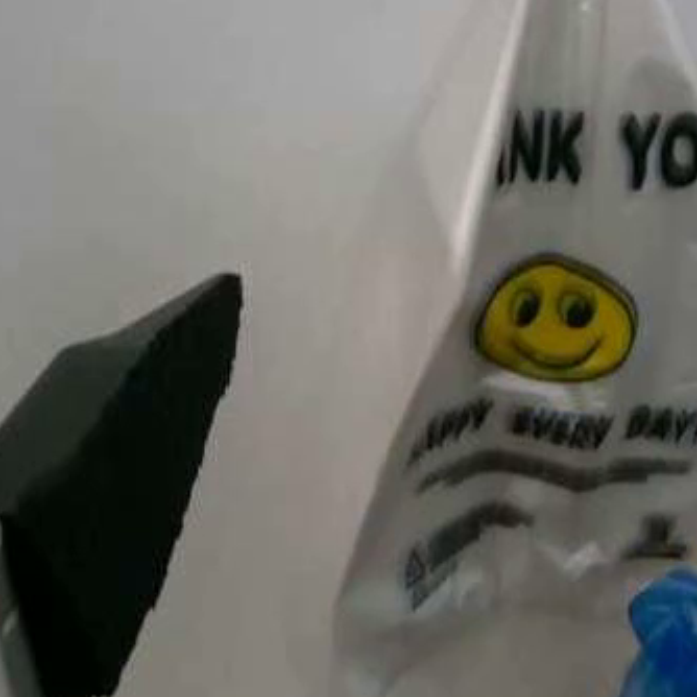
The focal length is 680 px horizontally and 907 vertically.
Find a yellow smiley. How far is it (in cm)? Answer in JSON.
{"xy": [558, 320], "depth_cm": 44.6}
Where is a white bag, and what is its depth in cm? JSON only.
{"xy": [585, 449], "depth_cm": 45.6}
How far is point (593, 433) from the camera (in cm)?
45.4
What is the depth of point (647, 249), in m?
0.427
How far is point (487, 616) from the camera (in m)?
0.502
